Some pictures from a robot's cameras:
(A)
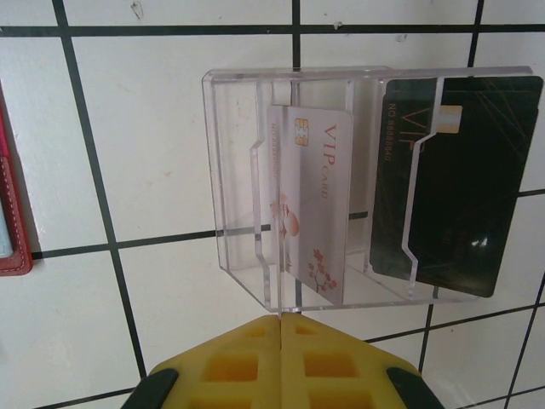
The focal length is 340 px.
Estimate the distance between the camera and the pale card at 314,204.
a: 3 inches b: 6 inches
b
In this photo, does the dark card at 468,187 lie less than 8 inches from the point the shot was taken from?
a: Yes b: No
a
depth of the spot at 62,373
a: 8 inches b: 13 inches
a
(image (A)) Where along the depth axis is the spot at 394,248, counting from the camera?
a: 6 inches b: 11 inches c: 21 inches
a
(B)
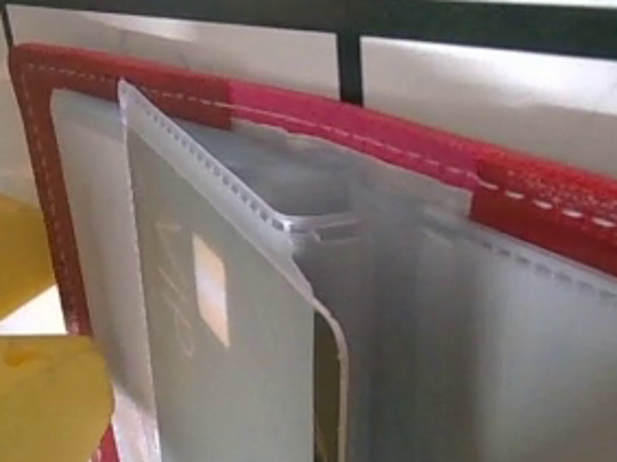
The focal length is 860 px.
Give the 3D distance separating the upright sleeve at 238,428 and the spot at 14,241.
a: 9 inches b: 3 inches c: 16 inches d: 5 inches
b
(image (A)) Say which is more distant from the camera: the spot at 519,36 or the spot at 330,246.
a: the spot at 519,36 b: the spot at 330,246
a
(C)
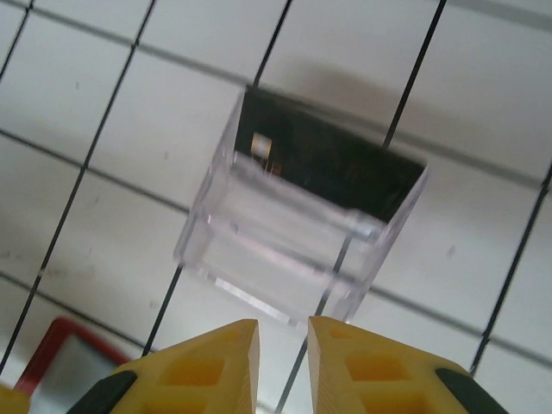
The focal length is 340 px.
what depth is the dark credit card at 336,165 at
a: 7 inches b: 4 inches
a
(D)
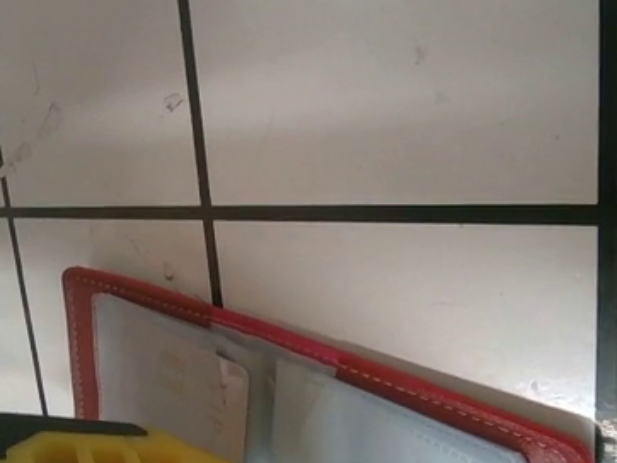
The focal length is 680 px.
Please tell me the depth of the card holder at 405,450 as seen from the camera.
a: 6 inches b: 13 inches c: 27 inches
a
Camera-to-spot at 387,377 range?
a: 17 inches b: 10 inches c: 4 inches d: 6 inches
d
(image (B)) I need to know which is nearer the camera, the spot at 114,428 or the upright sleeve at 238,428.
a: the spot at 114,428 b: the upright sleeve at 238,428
b
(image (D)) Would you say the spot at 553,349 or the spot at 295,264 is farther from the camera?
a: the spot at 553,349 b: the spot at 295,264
b
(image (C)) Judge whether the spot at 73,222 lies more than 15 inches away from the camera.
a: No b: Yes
a
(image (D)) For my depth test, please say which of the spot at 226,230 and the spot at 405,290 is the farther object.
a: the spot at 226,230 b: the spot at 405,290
a
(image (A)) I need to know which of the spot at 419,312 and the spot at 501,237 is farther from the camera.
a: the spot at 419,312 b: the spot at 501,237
a
